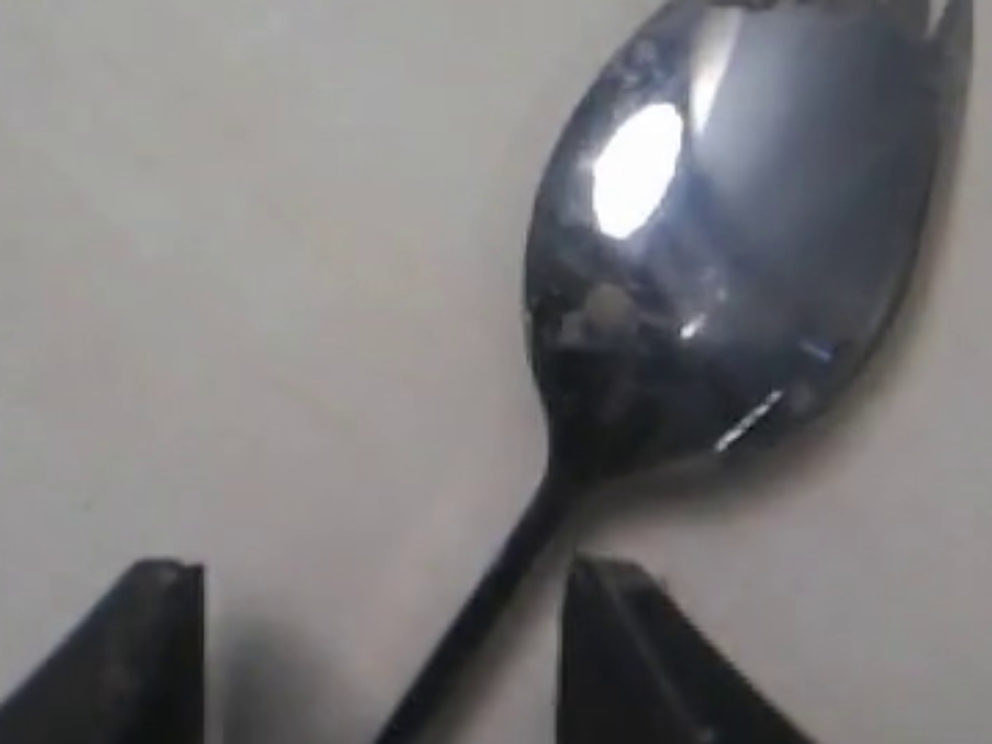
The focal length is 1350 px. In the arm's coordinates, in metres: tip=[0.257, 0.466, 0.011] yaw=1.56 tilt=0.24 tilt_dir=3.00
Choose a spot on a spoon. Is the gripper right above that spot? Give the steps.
Spoon: pixel (734, 208)
Spot straight below the gripper: (384, 611)
Gap right in the picture ≈ 0.032 m
Gap up in the picture ≈ 0.040 m
Picture right, in the arm's axes = (cos(yaw), sin(yaw)) = (cos(1.56), sin(1.56)) = (0.011, 1.000)
Picture up, in the arm's axes = (-sin(yaw), cos(yaw)) = (-1.000, 0.011)
Move = gap right × picture right + gap up × picture up = 0.032 × (0.011, 1.000) + 0.040 × (-1.000, 0.011) = (-0.040, 0.032) m
New position = tip + move = (0.257, 0.466) + (-0.040, 0.032) = (0.217, 0.498) m
Length of the move = √((-0.040)² + 0.032²) = 0.051 m
Lined up (within 0.02 m)? 0.051 ≥ 0.02, so no
